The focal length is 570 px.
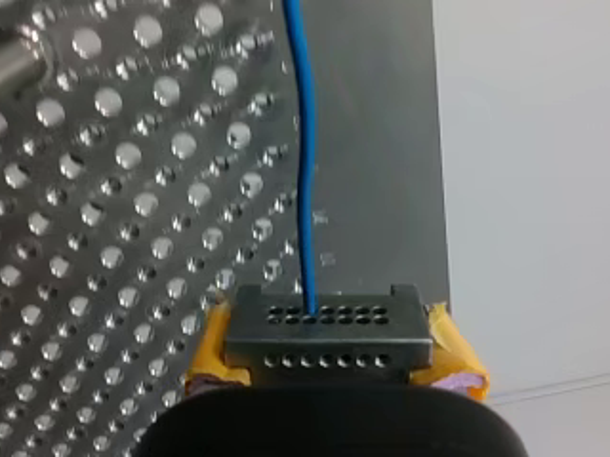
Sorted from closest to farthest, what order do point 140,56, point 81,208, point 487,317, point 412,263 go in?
point 140,56, point 81,208, point 412,263, point 487,317

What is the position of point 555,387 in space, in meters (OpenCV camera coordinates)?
(0.526, 0.334, 1.190)

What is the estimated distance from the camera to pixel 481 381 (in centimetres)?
11.8

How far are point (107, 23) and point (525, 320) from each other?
3.421 feet

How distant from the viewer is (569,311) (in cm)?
107.7

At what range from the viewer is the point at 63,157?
0.206 m

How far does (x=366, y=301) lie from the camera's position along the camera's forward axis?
0.132 meters

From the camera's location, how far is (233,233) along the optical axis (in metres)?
0.226

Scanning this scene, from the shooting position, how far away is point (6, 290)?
0.231 m

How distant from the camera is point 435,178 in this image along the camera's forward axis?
0.721ft

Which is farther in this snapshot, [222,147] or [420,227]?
[420,227]

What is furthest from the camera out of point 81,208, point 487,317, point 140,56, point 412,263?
point 487,317

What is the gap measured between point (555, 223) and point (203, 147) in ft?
2.916

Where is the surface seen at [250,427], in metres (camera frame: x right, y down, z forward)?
(-0.008, 0.029, 0.083)

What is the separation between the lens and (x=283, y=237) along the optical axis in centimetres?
22.8

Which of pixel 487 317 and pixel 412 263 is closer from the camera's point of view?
pixel 412 263

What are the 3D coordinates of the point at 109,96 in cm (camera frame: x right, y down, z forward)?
(-6.6, -4.4, 19.7)

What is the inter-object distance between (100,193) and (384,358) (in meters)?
0.137

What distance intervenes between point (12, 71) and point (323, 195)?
109 mm

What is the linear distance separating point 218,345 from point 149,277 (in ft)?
0.381

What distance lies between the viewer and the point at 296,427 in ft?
0.273
